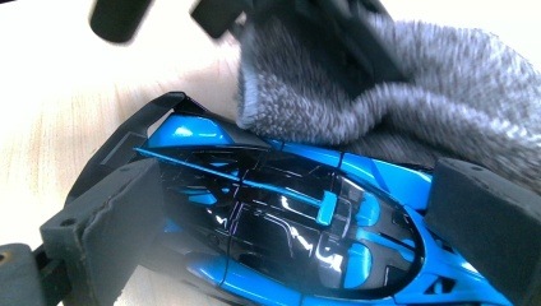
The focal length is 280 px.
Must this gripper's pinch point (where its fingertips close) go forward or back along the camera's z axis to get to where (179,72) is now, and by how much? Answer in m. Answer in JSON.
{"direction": "forward", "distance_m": 0.081}

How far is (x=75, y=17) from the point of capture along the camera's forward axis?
0.259m

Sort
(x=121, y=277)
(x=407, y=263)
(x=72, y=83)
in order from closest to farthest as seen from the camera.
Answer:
(x=121, y=277), (x=407, y=263), (x=72, y=83)

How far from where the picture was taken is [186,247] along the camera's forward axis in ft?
0.272

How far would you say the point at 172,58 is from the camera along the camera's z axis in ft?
0.671

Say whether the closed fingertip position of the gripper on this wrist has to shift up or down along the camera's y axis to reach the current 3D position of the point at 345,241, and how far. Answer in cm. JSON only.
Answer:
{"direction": "down", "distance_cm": 2.1}

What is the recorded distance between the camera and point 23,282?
1.86 inches

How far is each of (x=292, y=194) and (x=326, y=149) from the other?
0.029 m

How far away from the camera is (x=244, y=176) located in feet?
0.310

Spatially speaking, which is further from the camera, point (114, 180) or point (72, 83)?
point (72, 83)

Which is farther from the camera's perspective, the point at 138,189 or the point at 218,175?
the point at 218,175

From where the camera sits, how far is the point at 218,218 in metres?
0.087

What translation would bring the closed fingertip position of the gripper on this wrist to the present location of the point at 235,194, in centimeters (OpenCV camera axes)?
(-2.0, 0.7, -2.2)

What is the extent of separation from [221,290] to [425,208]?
0.234 ft

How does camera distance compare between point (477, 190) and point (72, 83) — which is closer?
point (477, 190)

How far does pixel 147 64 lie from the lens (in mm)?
203

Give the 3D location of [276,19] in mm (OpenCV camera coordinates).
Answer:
(2, -45, 93)

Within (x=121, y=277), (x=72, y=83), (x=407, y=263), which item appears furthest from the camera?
(x=72, y=83)

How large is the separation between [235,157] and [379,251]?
0.187 ft

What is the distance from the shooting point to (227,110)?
0.544 feet

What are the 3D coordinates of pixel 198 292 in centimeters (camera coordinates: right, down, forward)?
(-2.7, 5.3, 10.5)

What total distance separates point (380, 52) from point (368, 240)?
6.8cm

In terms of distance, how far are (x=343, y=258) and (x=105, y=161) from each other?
86mm

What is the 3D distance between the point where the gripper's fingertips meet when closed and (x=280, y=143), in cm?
1.1

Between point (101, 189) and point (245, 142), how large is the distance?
5.4 centimetres

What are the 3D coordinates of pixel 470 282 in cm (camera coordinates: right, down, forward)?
(5.7, 3.7, 7.8)

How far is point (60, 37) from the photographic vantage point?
0.781 ft
